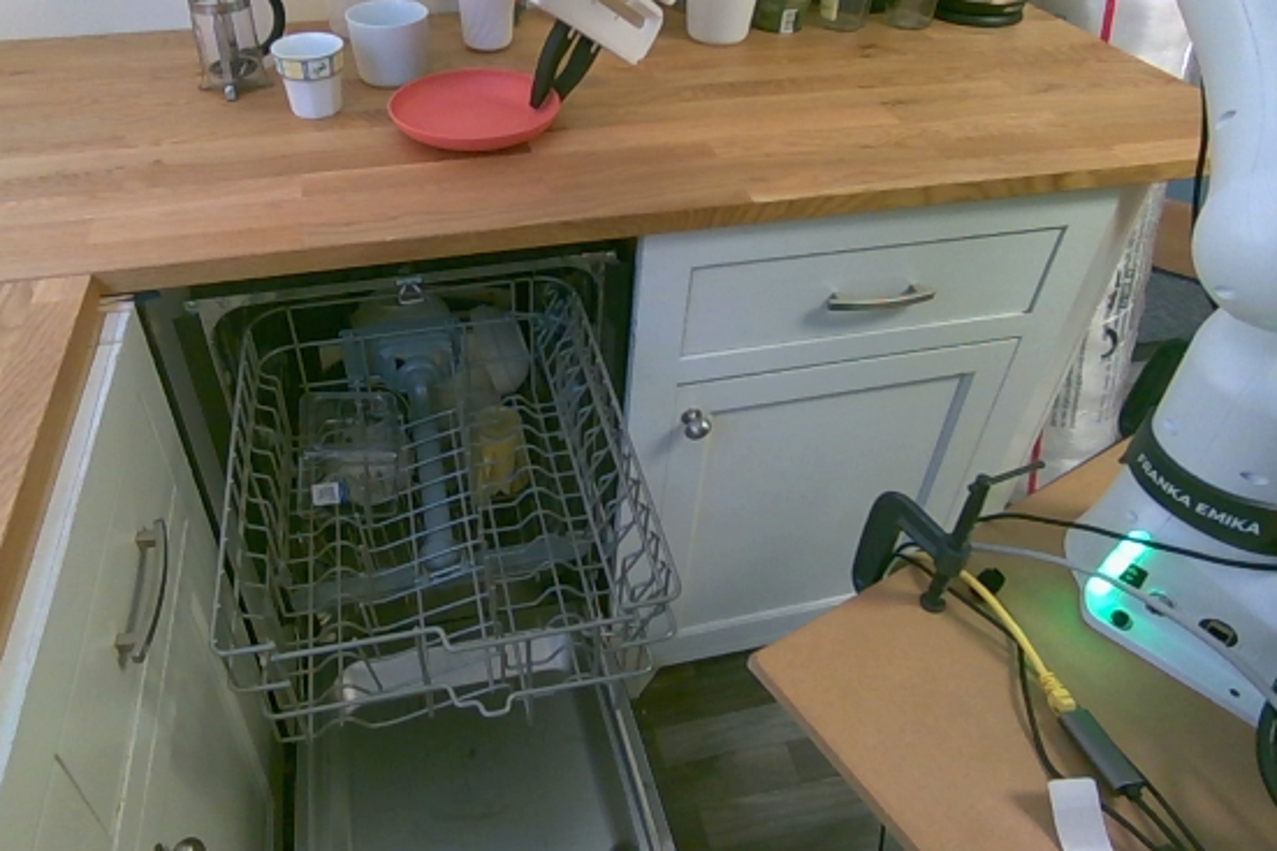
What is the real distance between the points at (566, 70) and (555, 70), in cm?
3.6
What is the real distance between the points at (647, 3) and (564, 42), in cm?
11.3
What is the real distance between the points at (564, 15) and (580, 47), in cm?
6.9
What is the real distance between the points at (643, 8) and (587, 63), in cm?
9.1
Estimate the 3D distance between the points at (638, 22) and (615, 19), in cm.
4.0
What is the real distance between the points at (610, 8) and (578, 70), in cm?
7.8
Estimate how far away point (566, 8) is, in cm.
100.6
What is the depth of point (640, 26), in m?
1.08
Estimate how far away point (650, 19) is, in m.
1.09
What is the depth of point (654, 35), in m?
1.10
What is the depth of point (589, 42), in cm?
106.5
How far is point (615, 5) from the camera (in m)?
1.05
